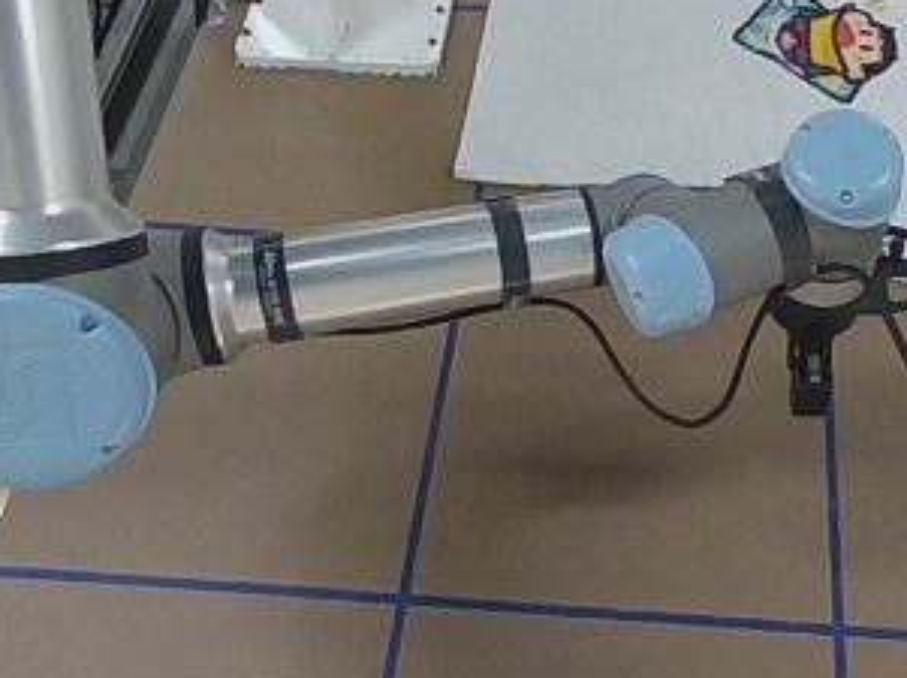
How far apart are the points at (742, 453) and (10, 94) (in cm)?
73.9
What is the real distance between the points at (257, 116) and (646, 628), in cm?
78.9
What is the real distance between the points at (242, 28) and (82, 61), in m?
0.899
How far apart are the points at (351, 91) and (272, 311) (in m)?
0.698
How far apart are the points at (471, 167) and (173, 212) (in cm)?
34.4
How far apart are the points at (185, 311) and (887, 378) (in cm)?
71.4
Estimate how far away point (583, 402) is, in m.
1.138
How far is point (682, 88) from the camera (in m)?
1.392
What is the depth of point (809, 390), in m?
0.862
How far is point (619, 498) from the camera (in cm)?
108.2
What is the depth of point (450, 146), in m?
1.341
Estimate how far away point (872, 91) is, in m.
1.395
